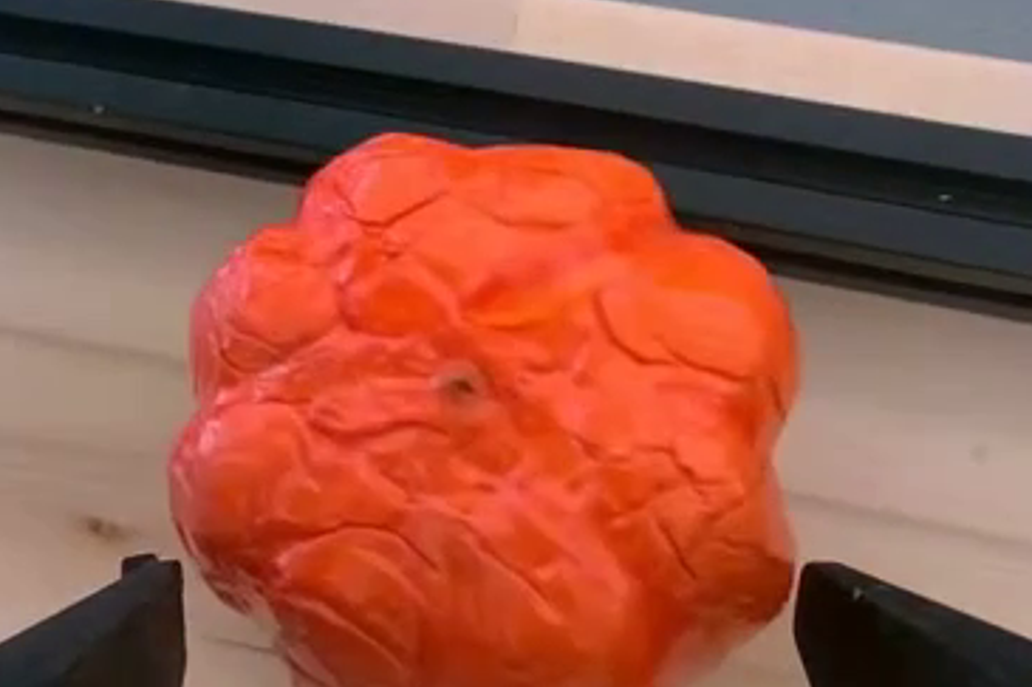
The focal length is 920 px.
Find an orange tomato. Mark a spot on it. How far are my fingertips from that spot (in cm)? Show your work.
Where the fingertips would meet: at (510, 597), depth ≈ 10.9 cm
Orange tomato: at (473, 487), depth ≈ 9.4 cm
Forward = object depth − fingertip depth = 9.4 − 10.9 = -1.5 cm
Right of the fingertips ≈ -0.5 cm
Down from the fingertips ≈ -1.4 cm
Straight-line distance = √(forward² + right² + down²) = √((-1.5)² + (-0.5)² + (-1.4)²) = 2.1 cm
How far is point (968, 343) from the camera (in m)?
0.145
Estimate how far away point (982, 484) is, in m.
0.142
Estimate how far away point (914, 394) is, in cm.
14.5
